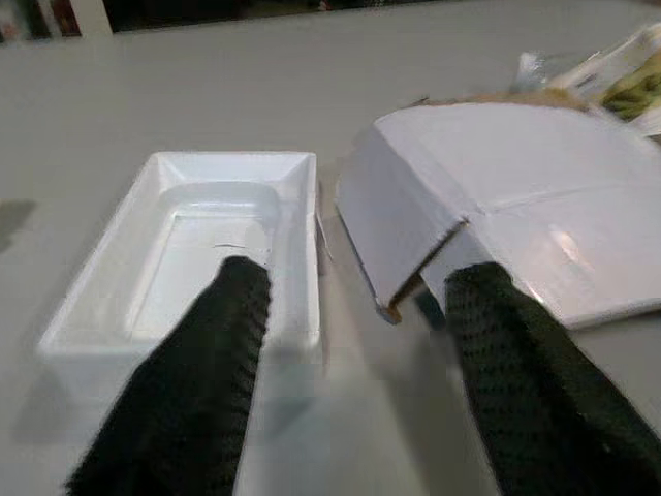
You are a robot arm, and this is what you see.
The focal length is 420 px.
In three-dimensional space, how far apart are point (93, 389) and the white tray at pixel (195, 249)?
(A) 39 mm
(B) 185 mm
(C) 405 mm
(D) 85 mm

D

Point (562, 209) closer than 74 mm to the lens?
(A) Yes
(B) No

B

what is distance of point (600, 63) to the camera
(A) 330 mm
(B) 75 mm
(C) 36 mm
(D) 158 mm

A

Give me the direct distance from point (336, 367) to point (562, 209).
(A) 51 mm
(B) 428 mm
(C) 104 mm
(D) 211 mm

C

